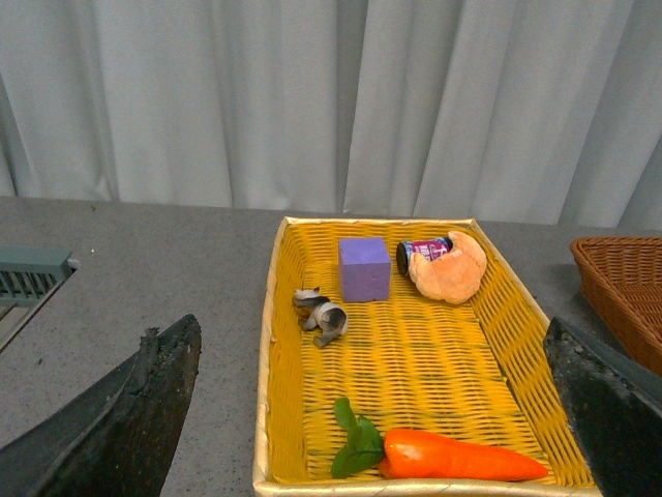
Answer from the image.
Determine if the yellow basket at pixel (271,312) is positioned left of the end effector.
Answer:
Yes
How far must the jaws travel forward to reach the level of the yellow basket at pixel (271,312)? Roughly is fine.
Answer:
25 centimeters
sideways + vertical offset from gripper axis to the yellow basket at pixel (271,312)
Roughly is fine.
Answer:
7 centimeters left / 19 centimeters down
